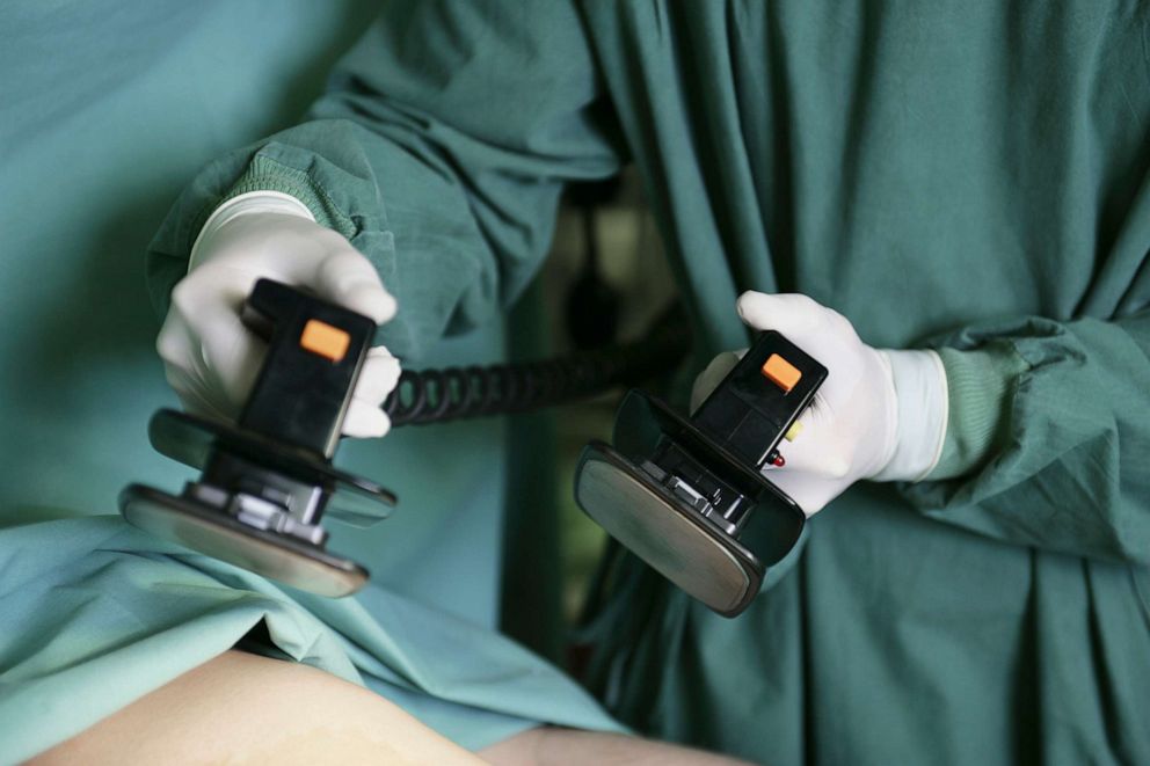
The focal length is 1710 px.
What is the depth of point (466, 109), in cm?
95.9
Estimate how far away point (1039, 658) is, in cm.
93.0
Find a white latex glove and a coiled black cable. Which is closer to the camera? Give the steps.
White latex glove: pixel (849, 403), depth ≈ 82.0 cm
Coiled black cable: pixel (537, 378), depth ≈ 108.8 cm
Compare the depths: 82.0 < 108.8
Answer: white latex glove
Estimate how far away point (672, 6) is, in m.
0.929
